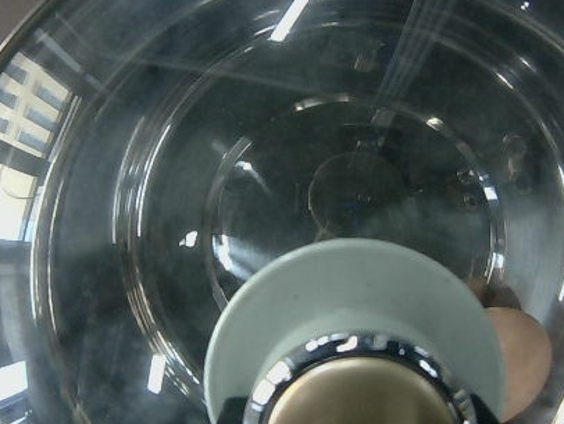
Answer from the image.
distance from camera to the spot at pixel [152, 123] in inches?
9.6 inches
Kindly provide the distance between the spot at pixel [186, 310] and the spot at pixel [152, 123]. (Unit: inches)
3.4 inches
Give me the depth of the spot at pixel [203, 168]. (Unit: inches)
10.8 inches
From where this photo was taken, how far away is the spot at pixel [284, 243] in inches?
11.4 inches
Using depth, how far is the spot at pixel [203, 168] from the spot at pixel [274, 317] in inches?
5.1 inches
What depth would a depth sensor at the camera report for the spot at pixel [274, 317] in inches?
6.1 inches
